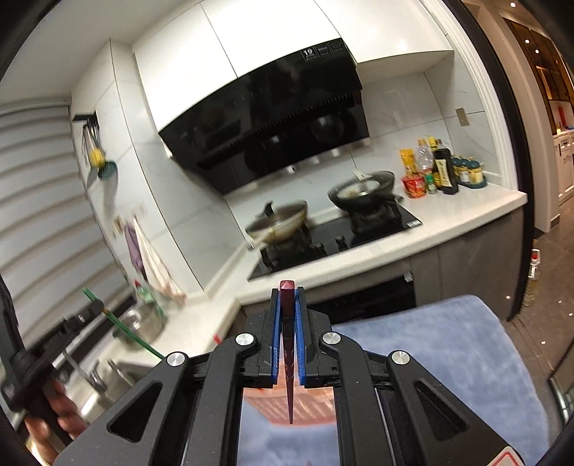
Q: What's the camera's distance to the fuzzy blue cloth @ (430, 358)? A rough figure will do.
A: 13 inches or so.
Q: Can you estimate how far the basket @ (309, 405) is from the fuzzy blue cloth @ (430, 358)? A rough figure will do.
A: Approximately 10 inches.
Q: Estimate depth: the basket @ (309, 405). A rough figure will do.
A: Roughly 11 inches from the viewpoint.
